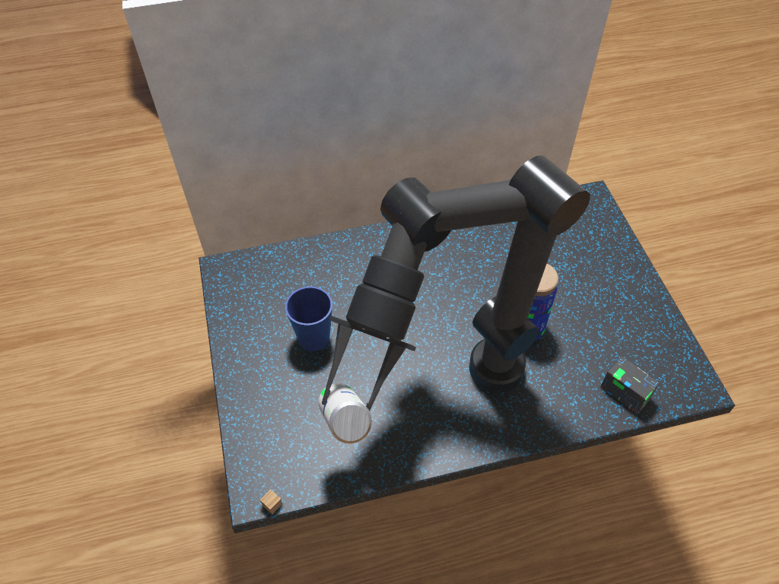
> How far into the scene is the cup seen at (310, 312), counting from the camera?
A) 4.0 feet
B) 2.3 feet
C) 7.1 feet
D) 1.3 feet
A
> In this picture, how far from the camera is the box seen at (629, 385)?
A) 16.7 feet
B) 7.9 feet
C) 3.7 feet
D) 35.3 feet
C
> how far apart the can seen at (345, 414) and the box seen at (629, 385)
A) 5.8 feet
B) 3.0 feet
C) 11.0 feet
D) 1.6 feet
D
